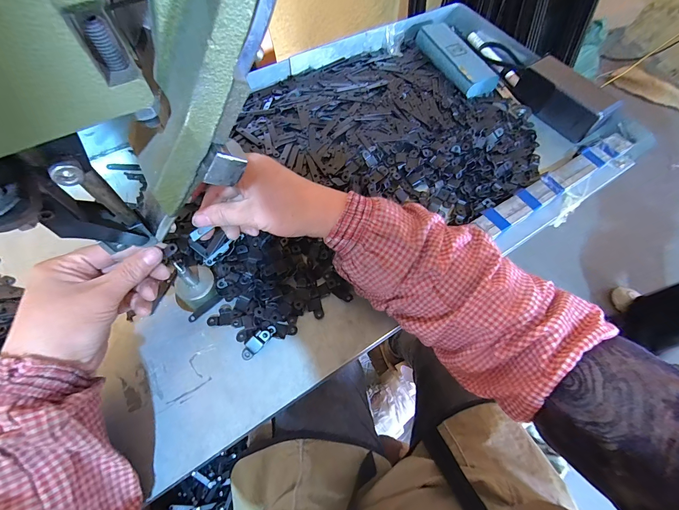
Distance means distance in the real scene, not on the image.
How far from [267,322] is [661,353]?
150.1 centimetres

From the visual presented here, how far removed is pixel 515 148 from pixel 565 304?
0.26 m

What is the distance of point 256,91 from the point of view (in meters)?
0.46

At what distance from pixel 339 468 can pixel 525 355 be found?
30.1cm

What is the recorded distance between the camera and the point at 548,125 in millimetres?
467

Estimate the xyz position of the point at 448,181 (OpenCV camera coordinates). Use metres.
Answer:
(0.141, -0.095, 0.402)

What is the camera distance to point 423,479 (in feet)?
1.34

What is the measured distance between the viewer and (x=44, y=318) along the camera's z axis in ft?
0.71

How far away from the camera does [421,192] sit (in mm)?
401

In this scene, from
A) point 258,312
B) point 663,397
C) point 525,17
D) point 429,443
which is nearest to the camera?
point 663,397

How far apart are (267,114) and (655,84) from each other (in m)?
2.19

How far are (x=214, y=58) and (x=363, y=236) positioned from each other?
0.16 m

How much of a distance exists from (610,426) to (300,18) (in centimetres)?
137.0

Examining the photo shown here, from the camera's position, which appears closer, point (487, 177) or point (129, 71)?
point (129, 71)

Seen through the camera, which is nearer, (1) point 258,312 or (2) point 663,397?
(2) point 663,397

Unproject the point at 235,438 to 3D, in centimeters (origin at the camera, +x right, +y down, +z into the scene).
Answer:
(-9.3, 16.3, 27.6)

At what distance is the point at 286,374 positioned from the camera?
0.30 metres

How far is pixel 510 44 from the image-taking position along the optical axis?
1.663ft

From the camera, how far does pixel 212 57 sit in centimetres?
13.0

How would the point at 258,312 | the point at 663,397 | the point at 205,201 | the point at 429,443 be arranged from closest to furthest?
the point at 663,397, the point at 205,201, the point at 258,312, the point at 429,443

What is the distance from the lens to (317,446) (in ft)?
1.39

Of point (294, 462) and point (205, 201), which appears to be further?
point (294, 462)

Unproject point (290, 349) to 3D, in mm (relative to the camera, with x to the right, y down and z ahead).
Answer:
(-50, 95, 312)
